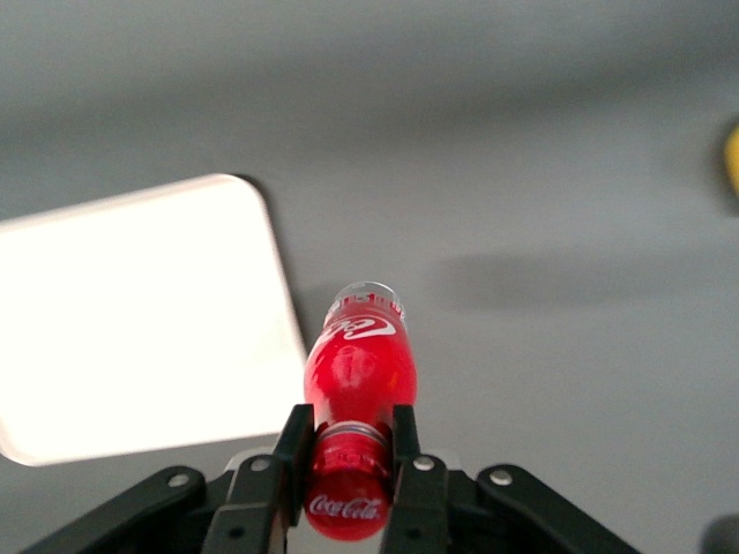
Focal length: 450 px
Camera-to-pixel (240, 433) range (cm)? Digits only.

46.8

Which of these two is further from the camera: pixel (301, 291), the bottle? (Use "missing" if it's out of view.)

pixel (301, 291)

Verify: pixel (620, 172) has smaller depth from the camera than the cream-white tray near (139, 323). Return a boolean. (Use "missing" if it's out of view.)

True

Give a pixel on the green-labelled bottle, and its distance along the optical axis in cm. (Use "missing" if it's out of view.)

missing

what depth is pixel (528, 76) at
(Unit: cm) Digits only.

36.4

